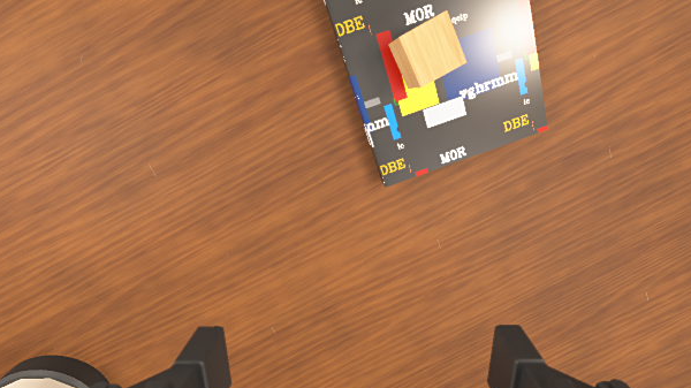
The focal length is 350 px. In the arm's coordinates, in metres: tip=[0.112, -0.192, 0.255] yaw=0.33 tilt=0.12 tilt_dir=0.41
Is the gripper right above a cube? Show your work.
Cube: pixel (427, 52)
Where the gripper would land: (334, 205)
Gap right in the image ~ 0.059 m
Gap up in the image ~ 0.112 m
Image right, in the arm's axes = (cos(yaw), sin(yaw)) = (cos(0.33), sin(0.33)) = (0.946, 0.324)
Image up, in the arm's axes = (-sin(yaw), cos(yaw)) = (-0.324, 0.946)
Move = gap right * image right + gap up * image up = 0.059 * (0.946, 0.324) + 0.112 * (-0.324, 0.946) = (0.020, 0.125) m
New position = tip + move = (0.112, -0.192) + (0.020, 0.125) = (0.132, -0.067) m
Length of the move = sqrt(0.020**2 + 0.125**2) = 0.127 m
Lined up (within 0.02 m)? 0.127 >= 0.02, so no
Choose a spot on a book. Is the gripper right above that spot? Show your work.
Book: pixel (452, 103)
Where the gripper would land: (334, 205)
Gap right in the image ~ 0.090 m
Gap up in the image ~ 0.081 m
Image right, in the arm's axes = (cos(yaw), sin(yaw)) = (cos(0.33), sin(0.33)) = (0.946, 0.324)
Image up, in the arm's axes = (-sin(yaw), cos(yaw)) = (-0.324, 0.946)
Move = gap right * image right + gap up * image up = 0.090 * (0.946, 0.324) + 0.081 * (-0.324, 0.946) = (0.059, 0.106) m
New position = tip + move = (0.112, -0.192) + (0.059, 0.106) = (0.171, -0.086) m
Length of the move = sqrt(0.059**2 + 0.106**2) = 0.121 m
Lined up (within 0.02 m)? 0.121 >= 0.02, so no
